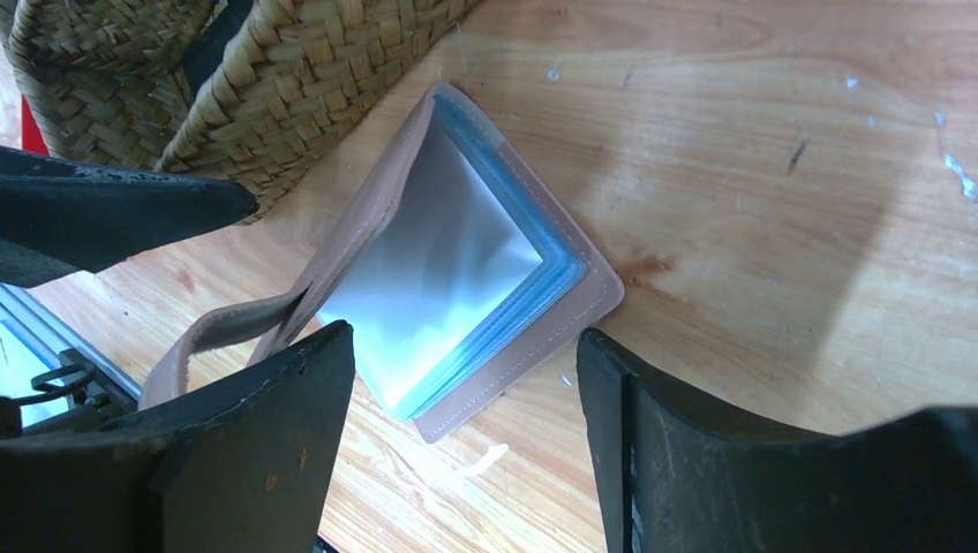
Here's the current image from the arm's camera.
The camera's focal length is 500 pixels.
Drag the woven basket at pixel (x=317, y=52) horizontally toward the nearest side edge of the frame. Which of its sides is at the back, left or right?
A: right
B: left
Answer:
A: right
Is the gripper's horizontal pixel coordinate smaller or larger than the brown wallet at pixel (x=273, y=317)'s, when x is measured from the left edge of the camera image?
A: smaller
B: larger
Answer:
B: larger
